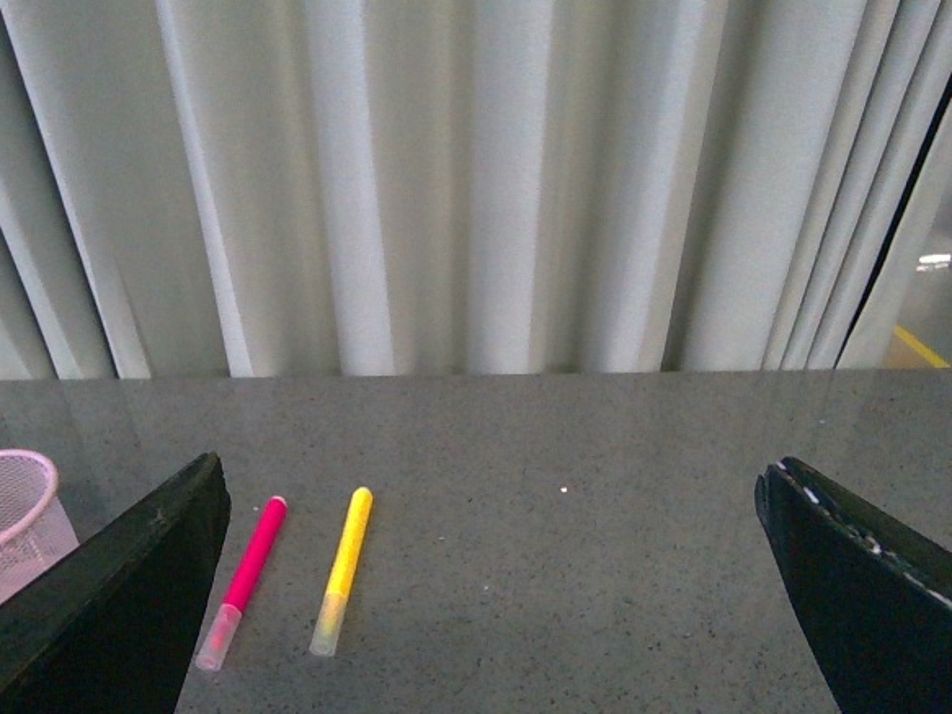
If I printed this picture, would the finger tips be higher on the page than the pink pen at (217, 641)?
yes
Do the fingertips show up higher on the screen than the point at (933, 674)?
yes
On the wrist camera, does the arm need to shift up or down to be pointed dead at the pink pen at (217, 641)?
down
